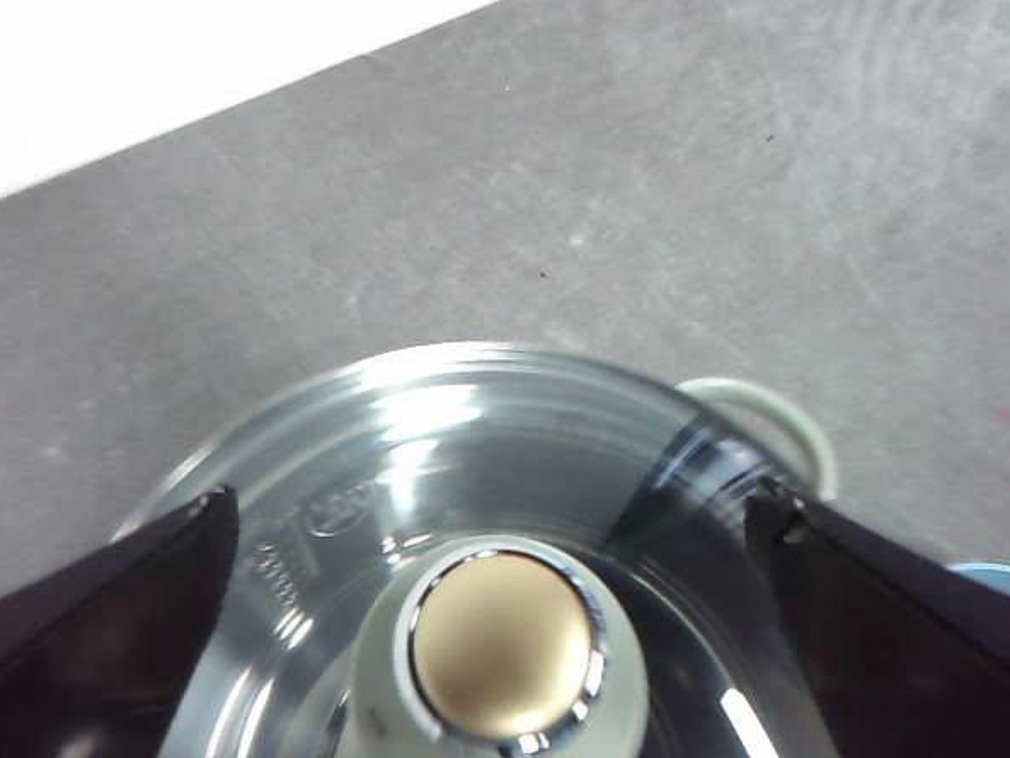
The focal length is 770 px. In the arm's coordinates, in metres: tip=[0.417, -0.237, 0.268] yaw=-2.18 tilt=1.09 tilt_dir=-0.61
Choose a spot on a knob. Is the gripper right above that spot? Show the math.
Knob: at (501, 646)
Going straight down, the gripper lands at: (507, 668)
Error right in the image ≈ -0.001 m
Error up in the image ≈ 0.004 m
Image right, in the arm's axes = (cos(yaw), sin(yaw)) = (cos(-2.18), sin(-2.18)) = (-0.572, -0.820)
Image up, in the arm's axes = (-sin(yaw), cos(yaw)) = (0.820, -0.572)
Move = error right × image right + error up × image up = -0.001 × (-0.572, -0.820) + 0.004 × (0.820, -0.572) = (0.004, -0.001) m
Target = tip + move = (0.417, -0.237) + (0.004, -0.001) = (0.421, -0.238) m
Distance to move = √(0.004² + (-0.001)²) = 0.004 m
Lined up (within 0.02 m)? 0.004 < 0.02, so yes
